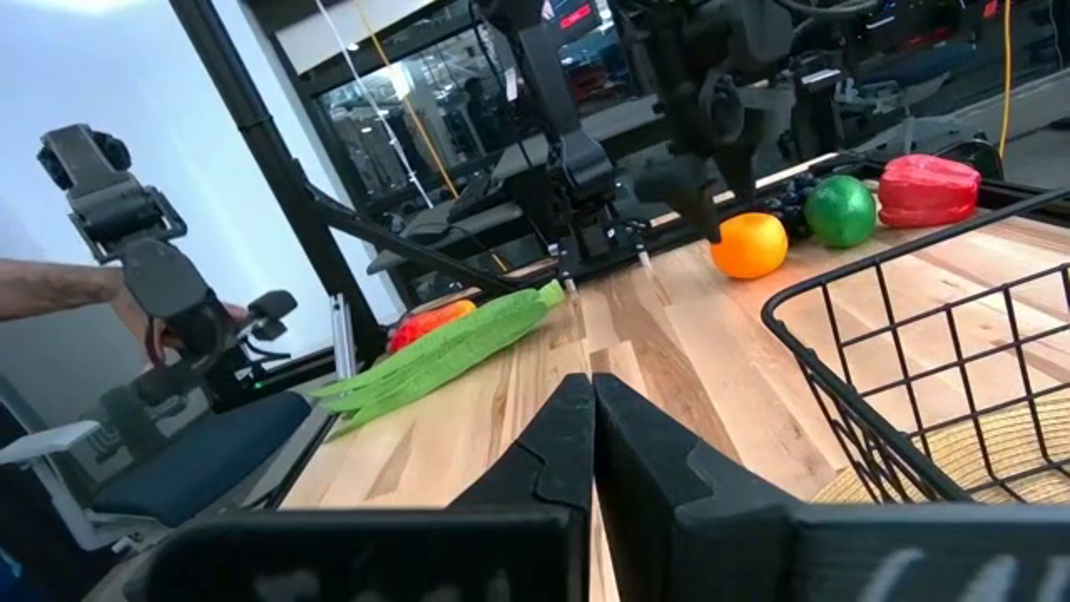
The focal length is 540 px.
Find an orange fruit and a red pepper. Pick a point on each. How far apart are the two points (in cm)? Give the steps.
Orange fruit: pixel (748, 253), depth ≈ 56.0 cm
Red pepper: pixel (930, 186), depth ≈ 51.3 cm
Gap in the image plane ≈ 17.0 cm
Depth gap = 56.0 − 51.3 = 4.7 cm
Straight-line distance = √(gap in the image plane² + depth gap²) = √(17.0² + 4.7²) = 17.6 cm
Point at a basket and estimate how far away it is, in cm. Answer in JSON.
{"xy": [978, 450], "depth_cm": 28.5}
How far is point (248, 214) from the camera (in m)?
2.75
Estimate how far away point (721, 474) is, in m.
0.07
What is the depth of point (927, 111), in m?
3.40
